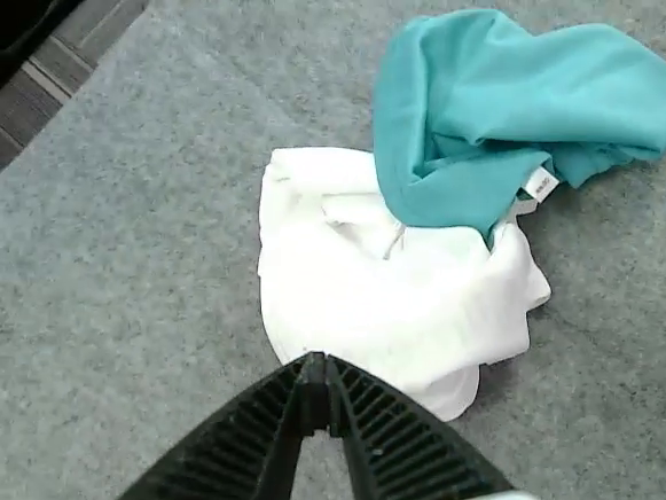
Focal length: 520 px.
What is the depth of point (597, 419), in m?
0.286
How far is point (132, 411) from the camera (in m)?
0.312
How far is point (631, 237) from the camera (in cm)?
29.8
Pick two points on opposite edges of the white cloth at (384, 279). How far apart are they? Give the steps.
Real size ≈ 15.0 cm
Edges: (262, 244), (525, 321)
Size in the image = √((525 - 262)² + (321 - 244)²) = 274 px
